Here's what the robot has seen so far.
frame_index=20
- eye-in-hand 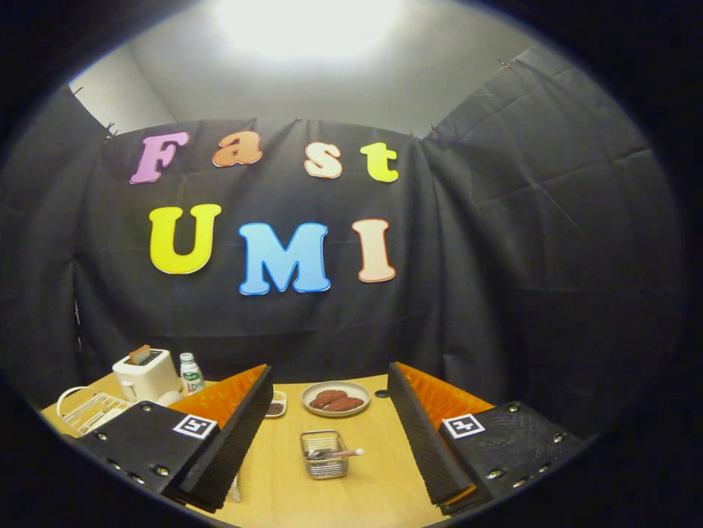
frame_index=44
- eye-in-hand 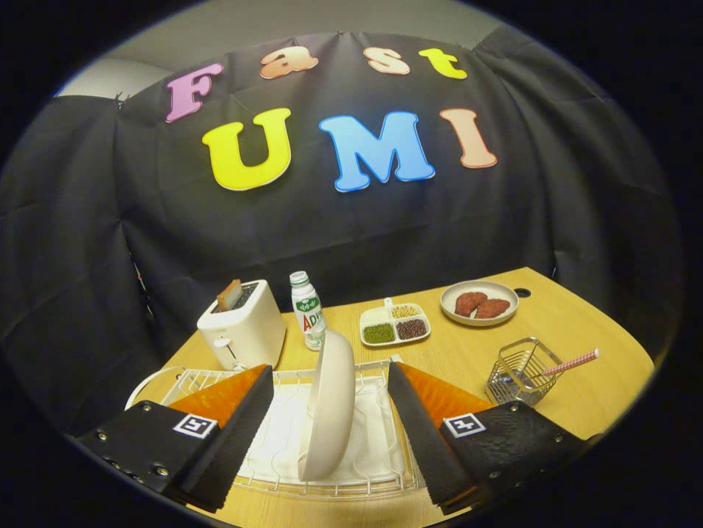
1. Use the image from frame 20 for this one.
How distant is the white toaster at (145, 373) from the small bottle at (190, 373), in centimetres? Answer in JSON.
{"value_cm": 12.7}
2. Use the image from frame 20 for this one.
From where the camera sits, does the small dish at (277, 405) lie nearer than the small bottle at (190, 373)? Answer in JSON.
{"value": false}
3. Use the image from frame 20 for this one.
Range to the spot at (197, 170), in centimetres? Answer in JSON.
{"value_cm": 80.2}
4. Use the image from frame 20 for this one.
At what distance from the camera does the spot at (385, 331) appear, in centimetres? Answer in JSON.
{"value_cm": 96.7}
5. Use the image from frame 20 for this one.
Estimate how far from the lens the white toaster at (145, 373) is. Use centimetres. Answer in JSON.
{"value_cm": 34.6}
